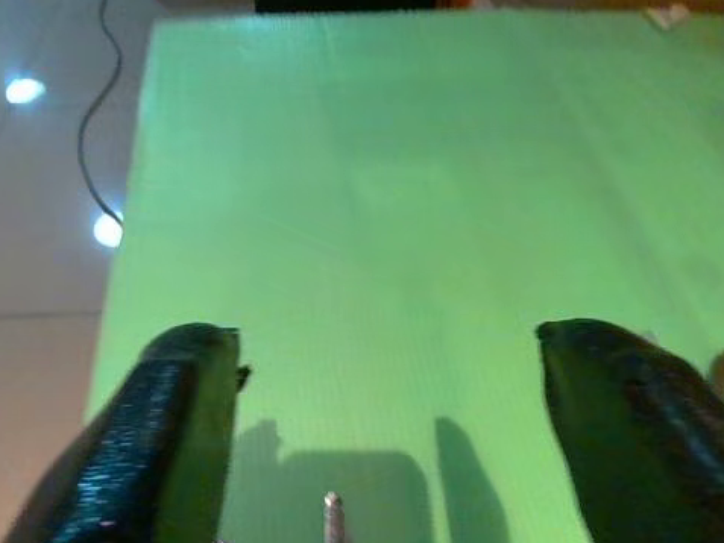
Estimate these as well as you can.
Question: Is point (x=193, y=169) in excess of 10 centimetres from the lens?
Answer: yes

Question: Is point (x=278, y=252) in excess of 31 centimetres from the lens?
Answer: no

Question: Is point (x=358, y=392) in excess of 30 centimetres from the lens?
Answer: no

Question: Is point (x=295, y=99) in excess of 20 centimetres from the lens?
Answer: yes

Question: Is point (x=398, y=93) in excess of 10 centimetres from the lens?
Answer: yes

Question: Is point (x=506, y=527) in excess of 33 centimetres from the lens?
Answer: no

